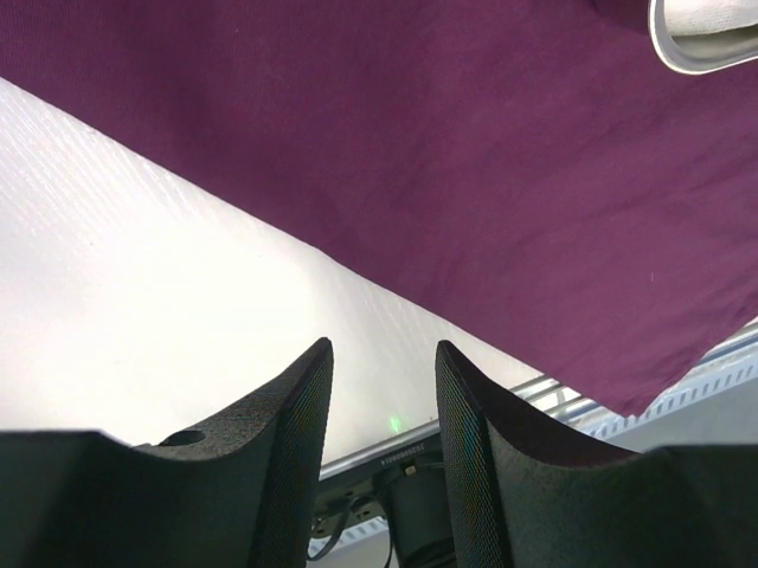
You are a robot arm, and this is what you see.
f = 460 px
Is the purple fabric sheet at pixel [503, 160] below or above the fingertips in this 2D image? In the 2D image, the purple fabric sheet at pixel [503, 160] is above the fingertips.
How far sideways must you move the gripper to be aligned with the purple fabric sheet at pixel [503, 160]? Close to 5.3 cm right.
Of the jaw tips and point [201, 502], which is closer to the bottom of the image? Point [201, 502] is nearer the bottom of the image than the jaw tips.
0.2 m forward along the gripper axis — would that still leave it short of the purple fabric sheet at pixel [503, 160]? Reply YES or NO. NO
